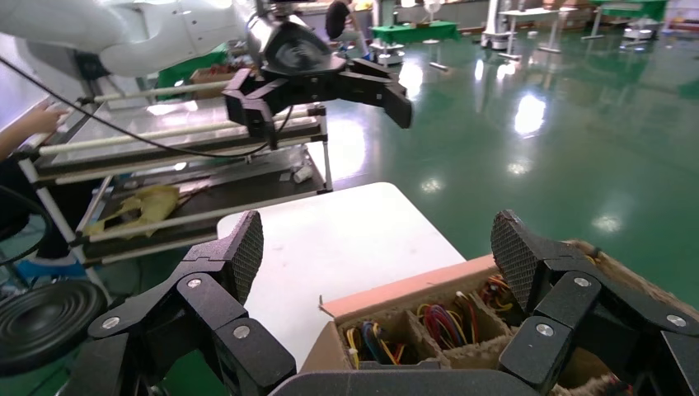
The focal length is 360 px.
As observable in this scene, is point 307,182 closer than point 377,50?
Yes

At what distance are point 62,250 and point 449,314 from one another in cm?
192.0

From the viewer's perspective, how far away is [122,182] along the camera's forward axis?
1.96m

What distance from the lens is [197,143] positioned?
1445 mm

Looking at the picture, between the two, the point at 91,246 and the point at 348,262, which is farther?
the point at 91,246

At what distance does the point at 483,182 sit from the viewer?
105.66 inches

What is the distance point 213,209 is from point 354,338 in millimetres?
1423

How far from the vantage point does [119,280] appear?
1959mm

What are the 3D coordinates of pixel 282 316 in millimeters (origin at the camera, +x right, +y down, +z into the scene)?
(-150, 247, 775)

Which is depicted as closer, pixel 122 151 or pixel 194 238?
pixel 122 151

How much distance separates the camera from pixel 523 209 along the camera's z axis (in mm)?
2378

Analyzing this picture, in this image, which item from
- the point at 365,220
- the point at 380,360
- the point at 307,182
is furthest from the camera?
the point at 307,182

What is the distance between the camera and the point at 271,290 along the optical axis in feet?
2.75

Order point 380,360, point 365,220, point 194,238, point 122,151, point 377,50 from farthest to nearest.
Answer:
point 377,50 → point 194,238 → point 122,151 → point 365,220 → point 380,360

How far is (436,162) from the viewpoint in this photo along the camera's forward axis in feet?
9.77

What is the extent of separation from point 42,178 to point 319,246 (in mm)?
1151

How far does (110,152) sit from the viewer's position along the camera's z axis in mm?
1384

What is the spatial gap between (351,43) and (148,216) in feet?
17.83

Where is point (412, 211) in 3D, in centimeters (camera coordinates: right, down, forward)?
(18.5, 3.0, 110.4)

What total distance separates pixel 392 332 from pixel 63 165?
1469 mm

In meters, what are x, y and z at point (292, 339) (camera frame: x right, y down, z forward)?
(-0.121, 0.278, 0.724)

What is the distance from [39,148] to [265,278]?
3.677 ft

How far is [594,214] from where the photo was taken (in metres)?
2.28
